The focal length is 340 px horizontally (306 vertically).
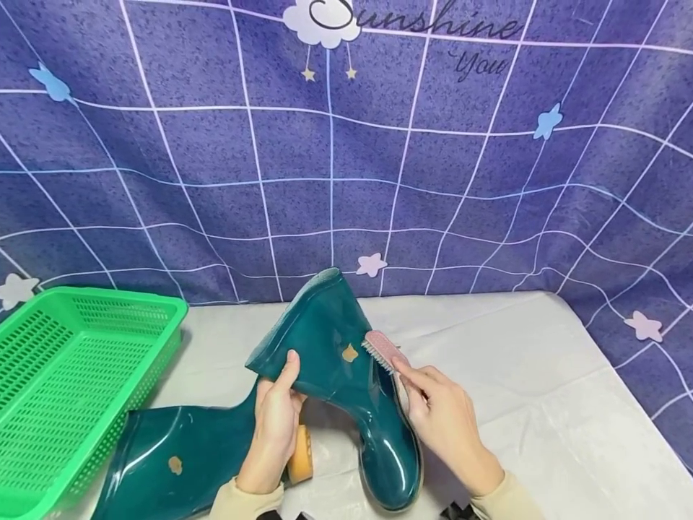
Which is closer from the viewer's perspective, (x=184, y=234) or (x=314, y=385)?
(x=314, y=385)

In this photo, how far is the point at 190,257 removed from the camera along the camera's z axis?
64.9 centimetres

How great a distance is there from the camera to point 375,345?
1.619ft

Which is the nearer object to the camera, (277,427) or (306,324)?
(277,427)

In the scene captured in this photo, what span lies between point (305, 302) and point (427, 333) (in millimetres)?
326

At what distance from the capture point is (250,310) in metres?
0.732

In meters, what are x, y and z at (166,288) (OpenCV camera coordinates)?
(-0.352, 0.061, 0.710)

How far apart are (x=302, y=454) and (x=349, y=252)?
0.358m

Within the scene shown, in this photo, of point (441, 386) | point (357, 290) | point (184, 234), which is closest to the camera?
point (441, 386)

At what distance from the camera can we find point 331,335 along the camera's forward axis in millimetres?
467

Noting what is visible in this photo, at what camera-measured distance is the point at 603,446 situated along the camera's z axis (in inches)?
19.91

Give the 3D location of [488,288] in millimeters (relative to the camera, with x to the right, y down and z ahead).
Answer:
(324, 71, 757)

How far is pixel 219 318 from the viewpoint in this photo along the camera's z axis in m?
0.715

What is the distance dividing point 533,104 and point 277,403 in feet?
1.648

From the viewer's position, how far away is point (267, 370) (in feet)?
1.340

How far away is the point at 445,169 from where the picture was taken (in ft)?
1.570

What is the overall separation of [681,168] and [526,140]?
0.211 meters

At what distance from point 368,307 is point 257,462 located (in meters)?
0.412

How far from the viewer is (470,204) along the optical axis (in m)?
0.528

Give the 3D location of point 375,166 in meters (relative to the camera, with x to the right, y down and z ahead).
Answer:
(0.044, -0.154, 0.511)

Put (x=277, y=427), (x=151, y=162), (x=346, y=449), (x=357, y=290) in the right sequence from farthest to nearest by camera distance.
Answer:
1. (x=357, y=290)
2. (x=346, y=449)
3. (x=151, y=162)
4. (x=277, y=427)

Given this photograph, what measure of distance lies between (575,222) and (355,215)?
415 millimetres

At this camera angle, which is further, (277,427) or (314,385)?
(314,385)
